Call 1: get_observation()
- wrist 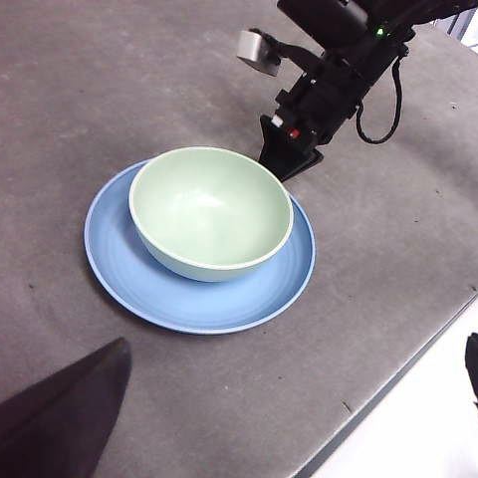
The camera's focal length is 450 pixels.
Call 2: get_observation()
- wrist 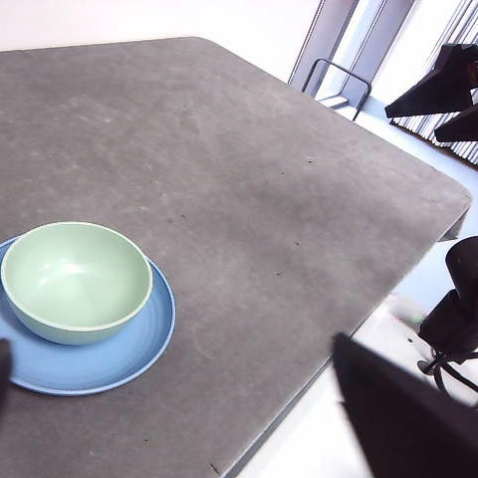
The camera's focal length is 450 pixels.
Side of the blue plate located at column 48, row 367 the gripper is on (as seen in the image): right
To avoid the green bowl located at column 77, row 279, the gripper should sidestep right.
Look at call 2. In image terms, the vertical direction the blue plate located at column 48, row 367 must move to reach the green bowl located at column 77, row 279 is up.
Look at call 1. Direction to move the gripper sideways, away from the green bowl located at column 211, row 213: right.
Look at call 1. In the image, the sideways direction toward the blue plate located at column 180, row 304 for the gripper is left.
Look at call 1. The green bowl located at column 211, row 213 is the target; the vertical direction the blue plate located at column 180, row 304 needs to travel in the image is up.
